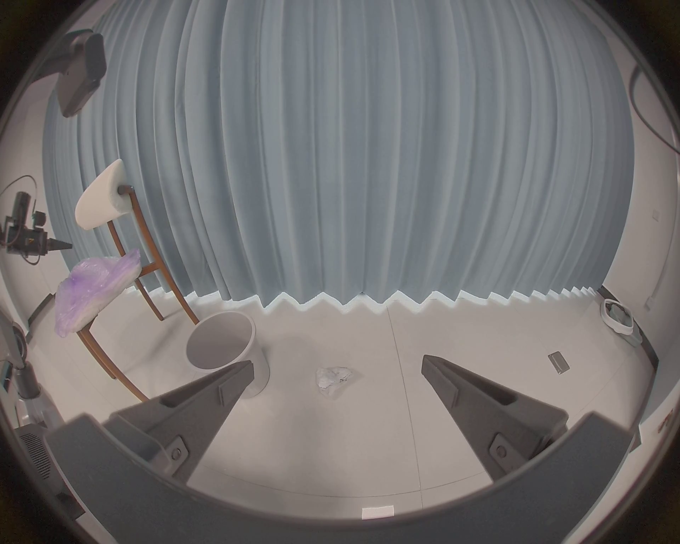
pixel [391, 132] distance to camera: 19.4in.
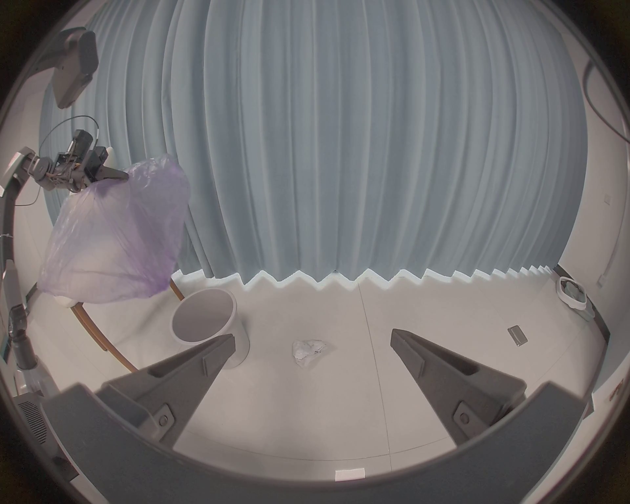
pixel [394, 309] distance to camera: 28.7in.
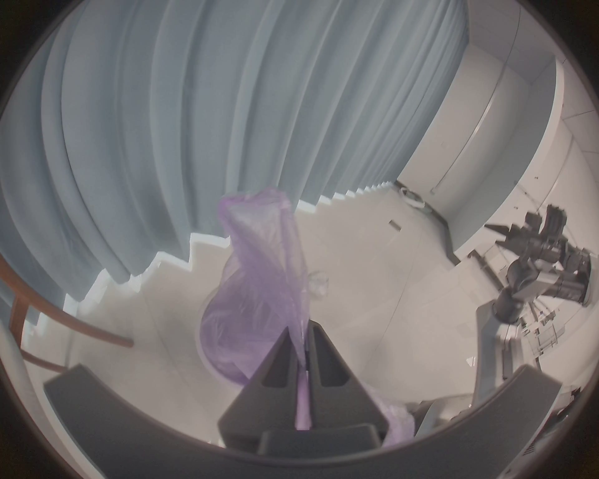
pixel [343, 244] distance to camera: 34.6in.
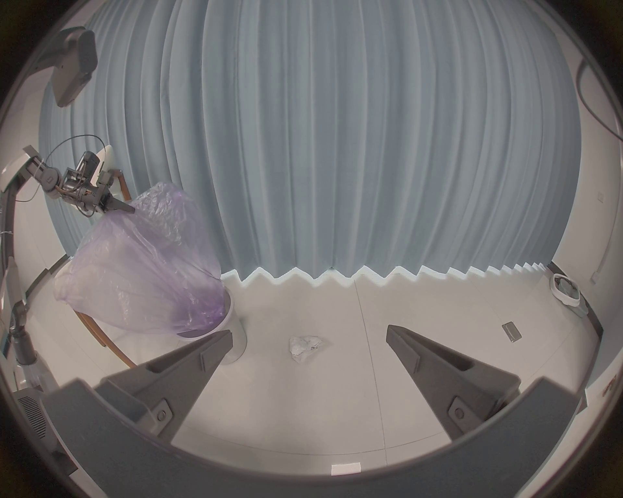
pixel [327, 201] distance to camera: 27.6in.
